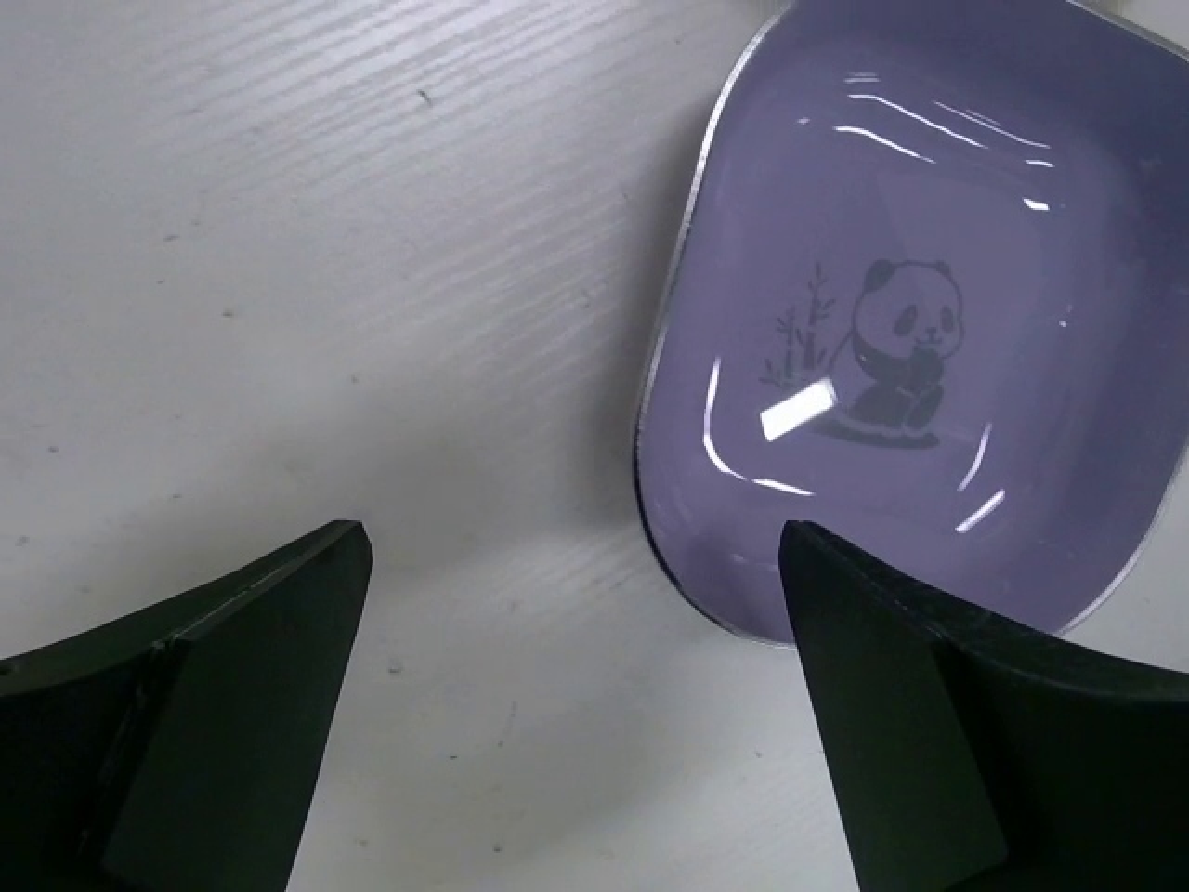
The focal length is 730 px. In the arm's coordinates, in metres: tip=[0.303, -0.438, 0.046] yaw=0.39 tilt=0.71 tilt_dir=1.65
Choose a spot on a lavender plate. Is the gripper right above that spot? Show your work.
Lavender plate: at (922, 354)
Where the gripper would land: (548, 502)
Gap right in the image ≈ 0.097 m
Gap up in the image ≈ 0.033 m
Image right, in the arm's axes = (cos(yaw), sin(yaw)) = (cos(0.39), sin(0.39)) = (0.925, 0.380)
Image up, in the arm's axes = (-sin(yaw), cos(yaw)) = (-0.380, 0.925)
Move = gap right × image right + gap up × image up = 0.097 × (0.925, 0.380) + 0.033 × (-0.380, 0.925) = (0.077, 0.067) m
New position = tip + move = (0.303, -0.438) + (0.077, 0.067) = (0.380, -0.371) m
Distance to move = √(0.077² + 0.067²) = 0.102 m
Lined up (within 0.02 m)? 0.102 ≥ 0.02, so no
